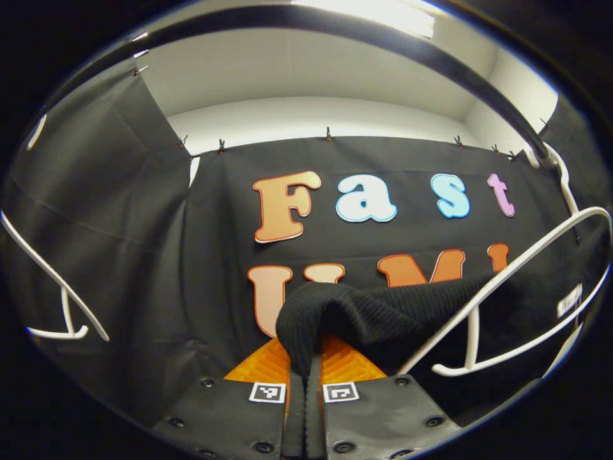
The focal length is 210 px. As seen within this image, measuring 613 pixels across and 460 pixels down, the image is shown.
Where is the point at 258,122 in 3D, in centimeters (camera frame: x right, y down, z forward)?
(-38.8, -98.4, 141.1)

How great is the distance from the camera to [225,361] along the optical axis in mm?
604

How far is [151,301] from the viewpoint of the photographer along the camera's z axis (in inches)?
20.24

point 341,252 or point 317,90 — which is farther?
point 317,90

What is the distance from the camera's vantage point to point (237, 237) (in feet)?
2.552

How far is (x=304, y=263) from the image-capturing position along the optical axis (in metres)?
0.706

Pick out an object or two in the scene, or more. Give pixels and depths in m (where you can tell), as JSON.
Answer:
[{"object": "black knitted garment", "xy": [382, 313], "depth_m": 0.113}, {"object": "white hanger", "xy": [509, 306]}]

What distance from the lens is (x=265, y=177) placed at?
853mm

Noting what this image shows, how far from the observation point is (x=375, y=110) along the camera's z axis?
4.875 feet

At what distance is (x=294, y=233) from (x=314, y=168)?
34.3 cm

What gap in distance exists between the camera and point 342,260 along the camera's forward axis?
691 millimetres

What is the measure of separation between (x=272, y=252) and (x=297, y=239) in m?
0.104

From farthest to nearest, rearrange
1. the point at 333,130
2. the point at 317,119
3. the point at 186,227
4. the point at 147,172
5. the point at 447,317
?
the point at 317,119 > the point at 333,130 > the point at 186,227 > the point at 147,172 > the point at 447,317

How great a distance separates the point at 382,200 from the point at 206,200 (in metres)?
0.764

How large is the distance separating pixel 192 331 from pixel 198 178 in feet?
2.661

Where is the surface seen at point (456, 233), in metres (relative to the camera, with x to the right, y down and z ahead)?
(0.588, 0.013, 0.646)

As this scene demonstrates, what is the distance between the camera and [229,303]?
71.8 cm

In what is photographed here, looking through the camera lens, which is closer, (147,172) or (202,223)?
(147,172)
